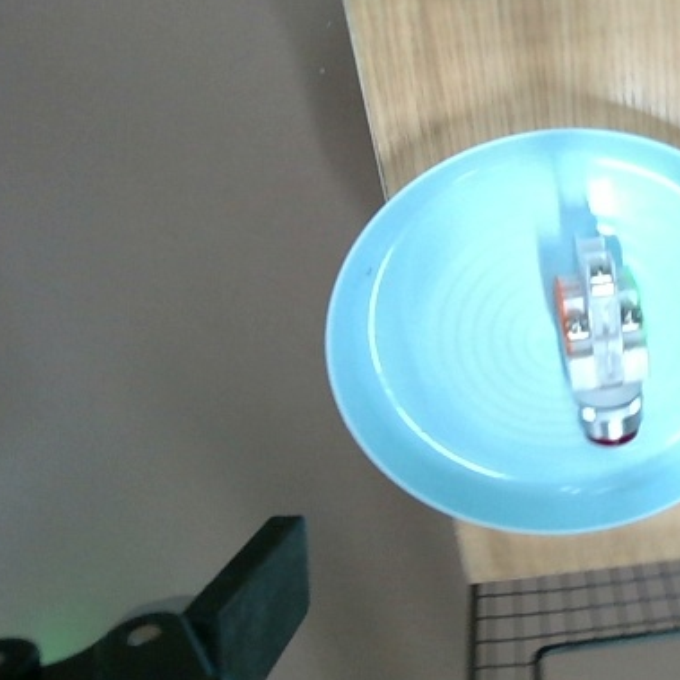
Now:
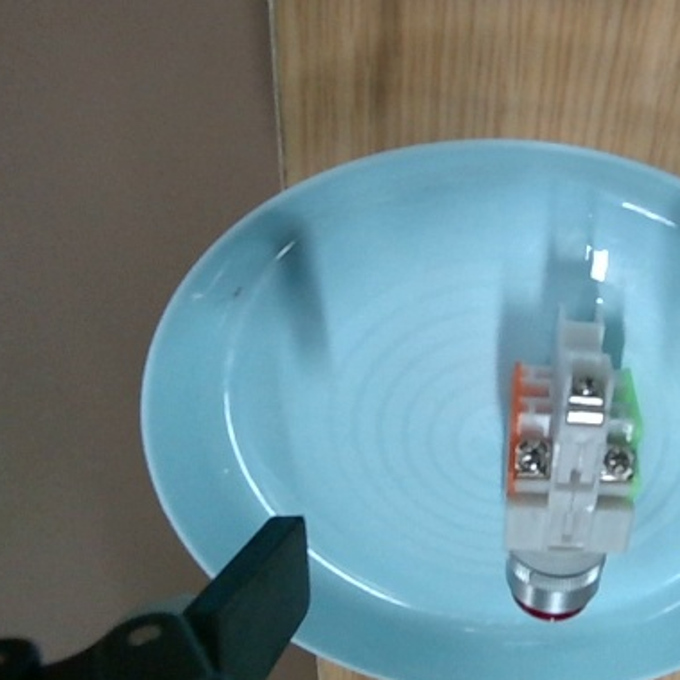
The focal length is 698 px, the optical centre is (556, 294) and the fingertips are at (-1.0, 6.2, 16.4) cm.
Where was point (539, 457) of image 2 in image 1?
[581, 324]
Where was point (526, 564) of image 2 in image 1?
[589, 405]
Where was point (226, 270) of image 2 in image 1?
[363, 258]
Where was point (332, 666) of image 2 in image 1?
[468, 528]
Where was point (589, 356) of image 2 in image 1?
[598, 254]
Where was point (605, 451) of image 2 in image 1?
[620, 310]
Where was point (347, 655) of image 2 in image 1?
[478, 516]
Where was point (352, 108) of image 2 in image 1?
[420, 138]
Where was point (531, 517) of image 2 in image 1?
[585, 365]
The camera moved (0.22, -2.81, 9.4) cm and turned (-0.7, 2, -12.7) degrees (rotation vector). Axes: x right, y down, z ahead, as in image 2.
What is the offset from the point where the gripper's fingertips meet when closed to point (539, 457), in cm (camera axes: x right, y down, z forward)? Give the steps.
In image 1: (581, 324)
Lens distortion: small
Corrected for the turn = (581, 324) rotated by (0.7, -2, 12.7) degrees = (551, 318)
Shift in y = 318 - 457 = -139 px
Pixels from centre = 318 - 294 = 24 px
Depth = (focal length * move down - pixels from centre * move ahead) / shift = (698 * (-2.81) - 24 * 9.4) / (-139) = (-1961.38 - 225.6) / (-139) = -2186.98 / (-139) = 15.7 cm
Right of the camera = (x - centre x) * depth / focal length = (539 - 556) * 15.7 / 698 = -0.4 cm
Down from the camera = (y - centre y) * depth / focal length = (457 - 294) * 15.7 / 698 = 3.7 cm
From the fingertips = (right, down, depth) - fingertips = (-0.4, 3.7, 15.7) - (-1.0, 6.2, 16.4) = (0.6, -2.5, -0.7) cm
Between the fingers? no
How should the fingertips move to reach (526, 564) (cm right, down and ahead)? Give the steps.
In image 1: (589, 405)
Lens distortion: small
Corrected for the turn = (589, 405) rotated by (0.7, -2, 12.7) degrees = (541, 398)
Shift in y = 398 - 564 = -166 px
Pixels from centre = 398 - 294 = 104 px
Depth = (focal length * move down - pixels from centre * move ahead) / shift = (698 * (-2.81) - 104 * 9.4) / (-166) = (-1961.38 - 977.6) / (-166) = -2938.98 / (-166) = 17.7 cm
Right of the camera = (x - centre x) * depth / focal length = (526 - 556) * 17.7 / 698 = -0.8 cm
Down from the camera = (y - centre y) * depth / focal length = (564 - 294) * 17.7 / 698 = 6.8 cm
From the fingertips = (right, down, depth) - fingertips = (-0.8, 6.8, 17.7) - (-1.0, 6.2, 16.4) = (0.2, 0.6, 1.3) cm
Between the fingers? maybe
